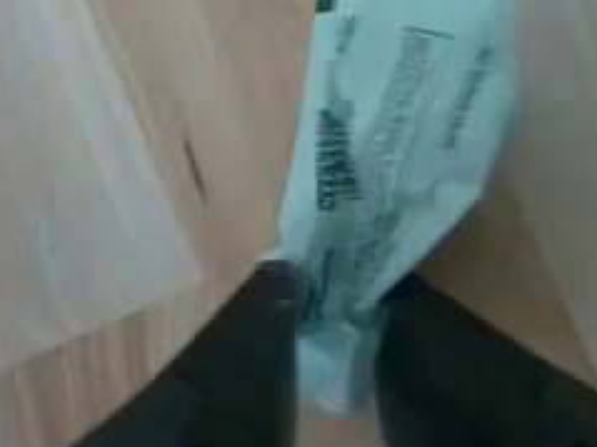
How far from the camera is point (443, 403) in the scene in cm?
7.7

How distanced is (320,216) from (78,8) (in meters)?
0.05

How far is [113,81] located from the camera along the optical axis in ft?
0.38

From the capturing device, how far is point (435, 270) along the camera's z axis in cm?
11.0

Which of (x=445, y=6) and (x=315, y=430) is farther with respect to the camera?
(x=315, y=430)

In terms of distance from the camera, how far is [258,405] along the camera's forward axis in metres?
0.07

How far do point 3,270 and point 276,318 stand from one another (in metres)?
0.05

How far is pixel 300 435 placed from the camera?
114 millimetres

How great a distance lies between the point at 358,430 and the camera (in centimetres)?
11.3

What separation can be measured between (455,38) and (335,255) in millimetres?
28

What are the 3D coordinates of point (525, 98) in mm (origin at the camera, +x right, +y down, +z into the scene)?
(30, -17, 108)

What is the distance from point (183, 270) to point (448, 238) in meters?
0.04

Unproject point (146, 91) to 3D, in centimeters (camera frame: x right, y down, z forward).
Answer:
(-2.2, -1.9, 11.5)

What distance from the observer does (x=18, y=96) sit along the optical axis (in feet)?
0.39

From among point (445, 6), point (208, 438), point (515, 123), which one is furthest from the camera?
point (515, 123)

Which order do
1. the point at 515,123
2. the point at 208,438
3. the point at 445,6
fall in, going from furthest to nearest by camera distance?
the point at 515,123, the point at 445,6, the point at 208,438

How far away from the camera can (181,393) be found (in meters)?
0.07

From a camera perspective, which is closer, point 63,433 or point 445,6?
point 445,6

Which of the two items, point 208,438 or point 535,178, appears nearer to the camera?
point 208,438

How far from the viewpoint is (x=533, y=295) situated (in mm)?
109

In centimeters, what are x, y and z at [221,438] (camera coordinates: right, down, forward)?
(-0.6, 1.6, 6.3)

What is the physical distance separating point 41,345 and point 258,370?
0.06 m

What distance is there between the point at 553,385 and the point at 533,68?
4.9 centimetres
